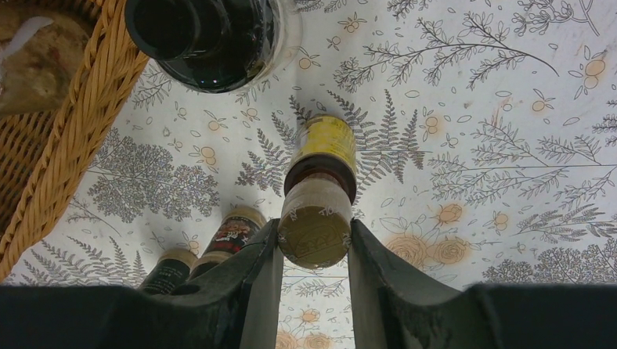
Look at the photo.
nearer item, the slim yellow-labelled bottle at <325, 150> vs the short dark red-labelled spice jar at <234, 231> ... The slim yellow-labelled bottle
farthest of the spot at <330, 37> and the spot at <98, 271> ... The spot at <98, 271>
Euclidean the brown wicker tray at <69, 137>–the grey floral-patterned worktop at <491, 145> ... 30cm
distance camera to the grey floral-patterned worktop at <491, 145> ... 26cm
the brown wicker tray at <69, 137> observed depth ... 22cm
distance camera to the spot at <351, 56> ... 25cm
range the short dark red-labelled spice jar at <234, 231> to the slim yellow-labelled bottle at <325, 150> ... 13cm
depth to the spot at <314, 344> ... 36cm
